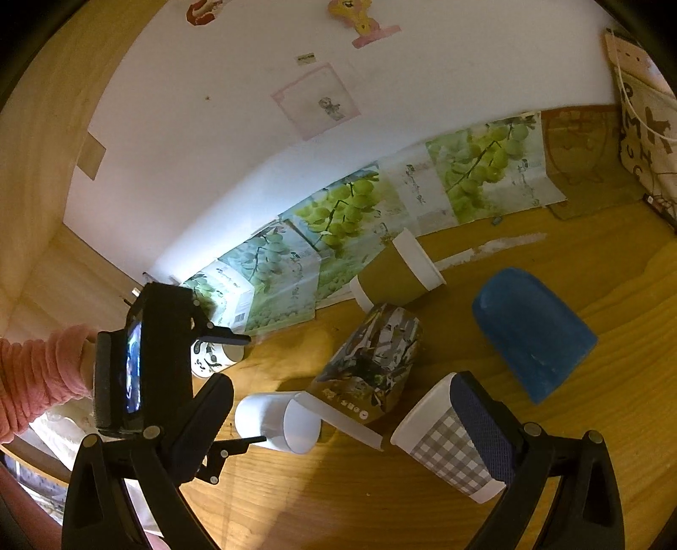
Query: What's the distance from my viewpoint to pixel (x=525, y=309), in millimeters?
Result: The camera is 153 millimeters from pixel (x=525, y=309).
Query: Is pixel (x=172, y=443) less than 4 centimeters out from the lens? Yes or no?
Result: No.
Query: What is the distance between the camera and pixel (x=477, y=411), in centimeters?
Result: That's 8.2 centimeters.
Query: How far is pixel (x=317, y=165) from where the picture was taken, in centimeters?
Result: That's 28.0 centimeters.
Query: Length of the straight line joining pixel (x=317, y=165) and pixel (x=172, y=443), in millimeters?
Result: They're about 301 millimeters apart.
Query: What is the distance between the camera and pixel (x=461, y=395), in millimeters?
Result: 98 millimeters from the camera.
